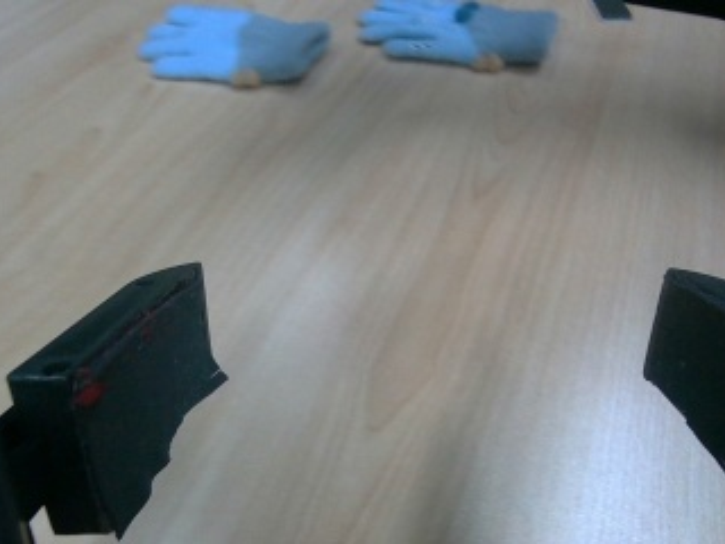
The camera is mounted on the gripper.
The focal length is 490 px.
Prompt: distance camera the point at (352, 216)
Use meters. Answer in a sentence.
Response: The range from the camera to the point at (352, 216) is 0.242 metres.

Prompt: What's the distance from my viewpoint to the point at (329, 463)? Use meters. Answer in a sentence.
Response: In this image, the depth of the point at (329, 463) is roughly 0.172 metres.

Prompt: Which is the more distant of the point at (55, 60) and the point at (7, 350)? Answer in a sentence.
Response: Ranking the point at (55, 60) and the point at (7, 350) by depth, the farther comes out as the point at (55, 60).

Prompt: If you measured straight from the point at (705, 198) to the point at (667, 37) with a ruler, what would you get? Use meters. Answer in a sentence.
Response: The point at (705, 198) and the point at (667, 37) sit about 0.162 metres from each other.

